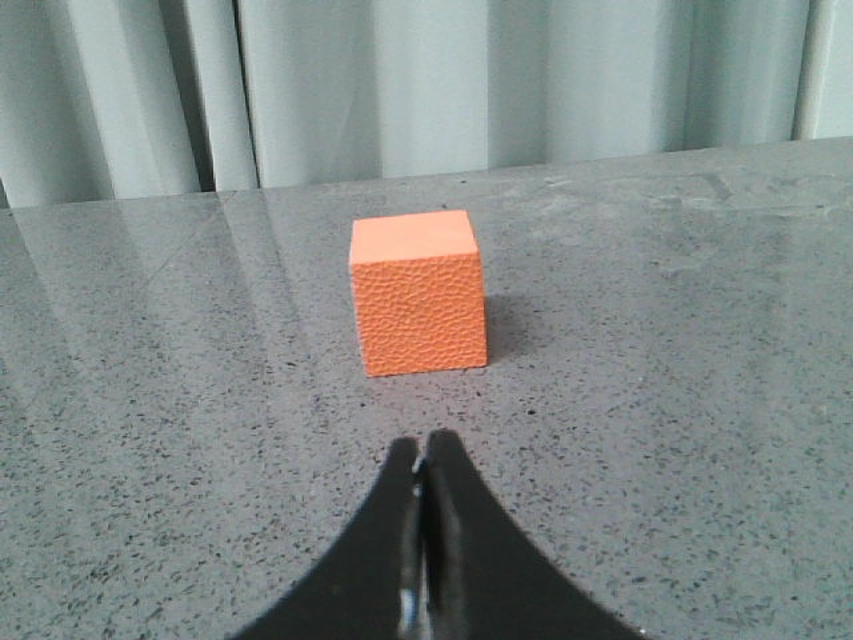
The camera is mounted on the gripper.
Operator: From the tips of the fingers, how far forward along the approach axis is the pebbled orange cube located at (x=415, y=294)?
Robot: 181 mm
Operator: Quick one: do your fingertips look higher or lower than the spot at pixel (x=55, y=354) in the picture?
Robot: Lower
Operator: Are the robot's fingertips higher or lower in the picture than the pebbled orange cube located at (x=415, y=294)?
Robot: Lower
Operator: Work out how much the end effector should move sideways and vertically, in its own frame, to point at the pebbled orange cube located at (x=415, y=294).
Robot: 7 mm left and 29 mm down
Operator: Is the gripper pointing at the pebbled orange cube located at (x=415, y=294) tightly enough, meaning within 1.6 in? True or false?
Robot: True
